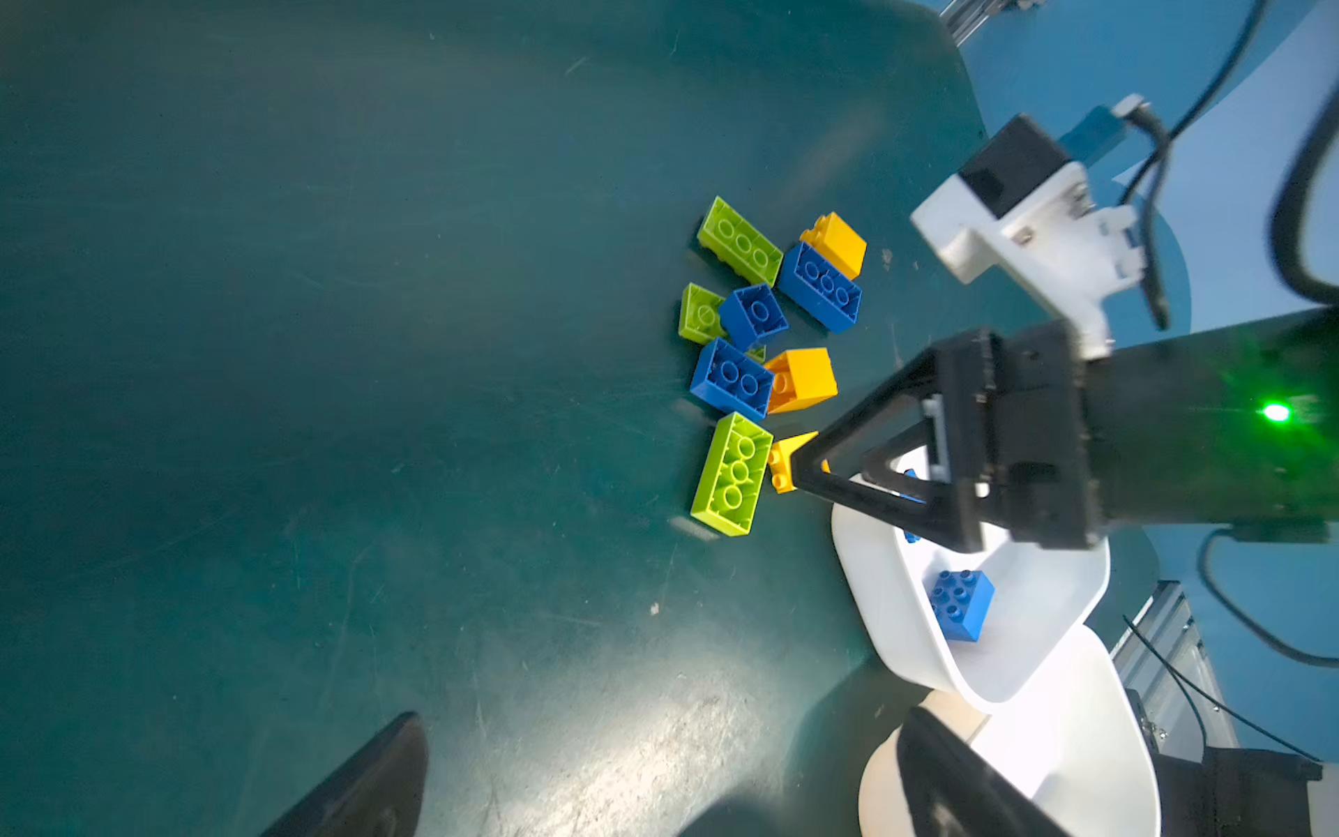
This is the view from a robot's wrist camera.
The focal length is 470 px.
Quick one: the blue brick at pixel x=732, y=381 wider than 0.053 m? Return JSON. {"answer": false}
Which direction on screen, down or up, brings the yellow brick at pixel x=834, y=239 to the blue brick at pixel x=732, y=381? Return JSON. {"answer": "down"}
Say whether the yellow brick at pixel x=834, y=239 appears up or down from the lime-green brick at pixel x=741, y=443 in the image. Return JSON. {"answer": "up"}
